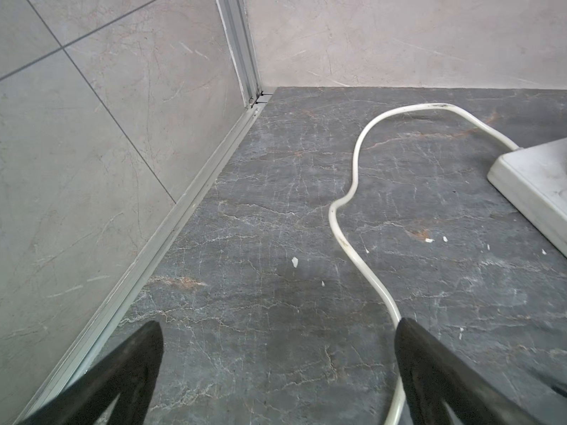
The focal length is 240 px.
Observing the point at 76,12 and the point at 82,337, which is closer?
the point at 76,12

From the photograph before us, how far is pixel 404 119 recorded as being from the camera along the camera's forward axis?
339 millimetres

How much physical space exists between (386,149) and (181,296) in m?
0.294

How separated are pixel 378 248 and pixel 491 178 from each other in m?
0.144

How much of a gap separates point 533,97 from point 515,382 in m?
0.348

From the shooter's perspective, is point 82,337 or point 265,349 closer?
point 265,349

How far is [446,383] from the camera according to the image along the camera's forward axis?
0.067m

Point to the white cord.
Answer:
(351, 191)

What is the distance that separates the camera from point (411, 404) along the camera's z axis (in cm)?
8.6

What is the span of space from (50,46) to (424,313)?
0.398m

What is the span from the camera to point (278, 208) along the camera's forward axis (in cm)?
28.6

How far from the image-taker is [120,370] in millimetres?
76

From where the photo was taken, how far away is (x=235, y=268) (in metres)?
0.249

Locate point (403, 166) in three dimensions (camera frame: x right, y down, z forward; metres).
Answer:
(0.147, -0.053, 0.290)

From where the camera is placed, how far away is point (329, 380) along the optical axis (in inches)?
7.19

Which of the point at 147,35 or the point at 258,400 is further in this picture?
the point at 147,35

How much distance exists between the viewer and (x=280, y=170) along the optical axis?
1.059ft

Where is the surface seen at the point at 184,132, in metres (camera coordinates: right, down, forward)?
(-0.161, -0.122, 0.376)
